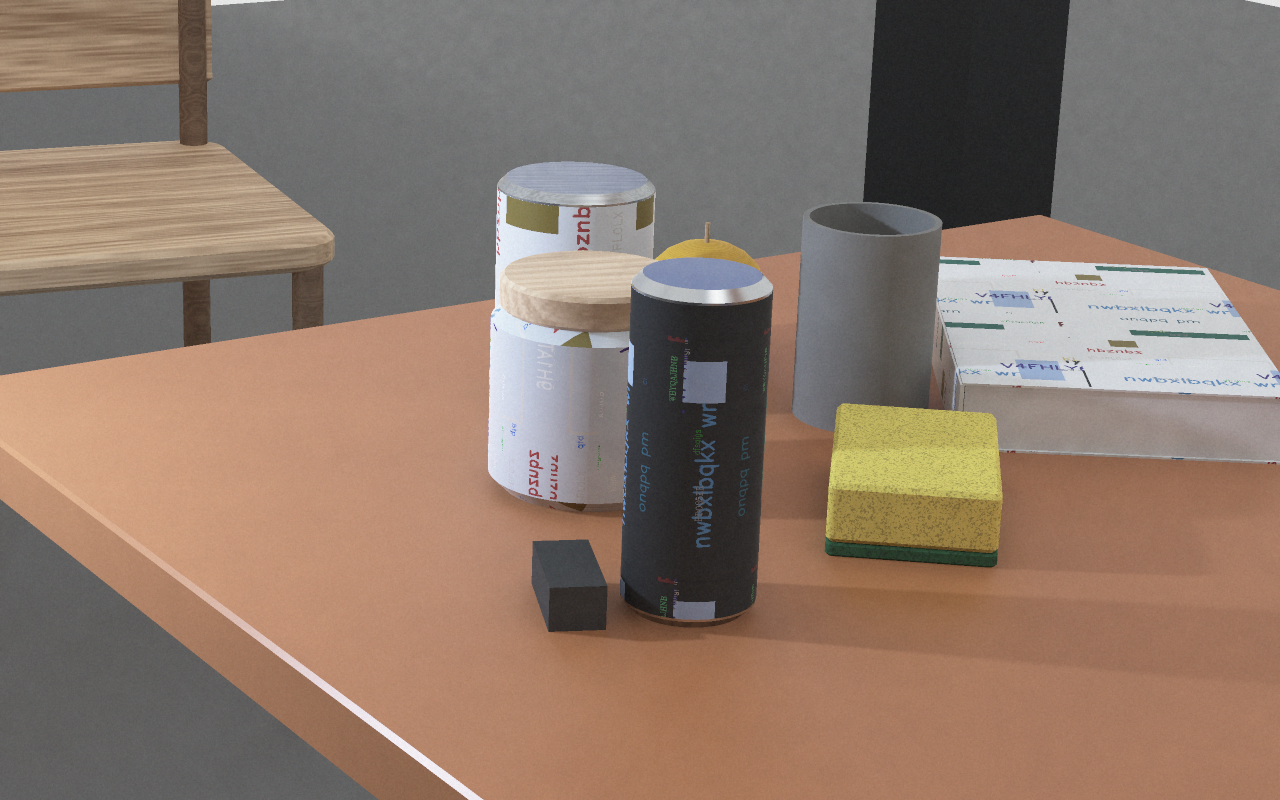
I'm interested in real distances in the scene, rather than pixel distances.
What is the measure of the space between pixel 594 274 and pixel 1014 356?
0.770 ft

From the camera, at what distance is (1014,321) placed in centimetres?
127.2

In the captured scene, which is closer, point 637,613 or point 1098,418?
point 637,613

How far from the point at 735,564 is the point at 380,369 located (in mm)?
348

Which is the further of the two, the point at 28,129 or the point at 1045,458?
the point at 28,129

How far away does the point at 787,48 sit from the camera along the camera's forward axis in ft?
18.880

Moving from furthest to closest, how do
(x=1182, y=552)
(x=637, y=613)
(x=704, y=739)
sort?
1. (x=1182, y=552)
2. (x=637, y=613)
3. (x=704, y=739)

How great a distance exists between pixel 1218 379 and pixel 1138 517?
0.385ft

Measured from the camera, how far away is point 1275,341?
4.498 feet

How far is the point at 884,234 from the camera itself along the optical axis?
1230 millimetres

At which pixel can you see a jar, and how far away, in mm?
(562, 378), 1065 mm

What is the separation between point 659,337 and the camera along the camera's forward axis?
0.940m

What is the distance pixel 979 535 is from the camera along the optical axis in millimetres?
1041

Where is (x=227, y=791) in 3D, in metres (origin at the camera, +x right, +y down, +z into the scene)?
(-0.362, 0.344, 2.242)

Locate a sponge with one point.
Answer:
[914, 486]

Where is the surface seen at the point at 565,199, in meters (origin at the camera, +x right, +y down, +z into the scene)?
(-0.034, -0.091, 1.164)

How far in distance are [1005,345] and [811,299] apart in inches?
4.15

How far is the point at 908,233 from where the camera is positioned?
1.224 metres

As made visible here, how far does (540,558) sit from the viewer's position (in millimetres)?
989
